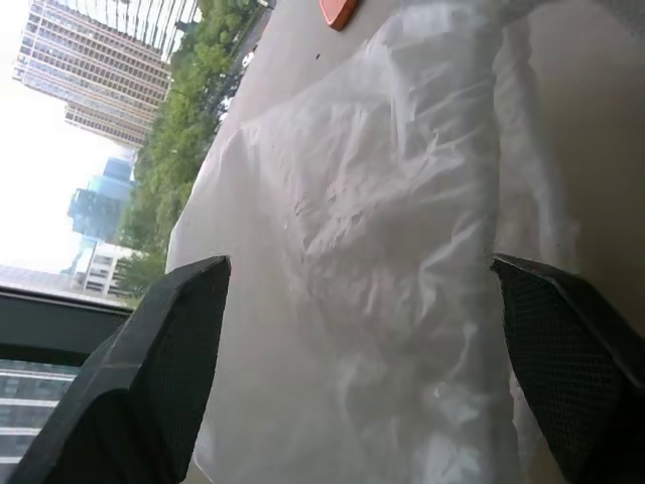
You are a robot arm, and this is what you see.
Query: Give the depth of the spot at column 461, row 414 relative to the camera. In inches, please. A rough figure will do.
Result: Approximately 3 in.
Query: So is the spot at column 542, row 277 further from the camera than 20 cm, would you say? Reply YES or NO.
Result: NO
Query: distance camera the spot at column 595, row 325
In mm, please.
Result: Somewhere near 63 mm.
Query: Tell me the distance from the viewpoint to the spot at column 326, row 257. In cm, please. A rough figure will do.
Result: Approximately 13 cm.
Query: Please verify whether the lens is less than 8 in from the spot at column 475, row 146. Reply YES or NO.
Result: YES
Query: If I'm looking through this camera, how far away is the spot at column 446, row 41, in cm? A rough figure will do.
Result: About 9 cm.
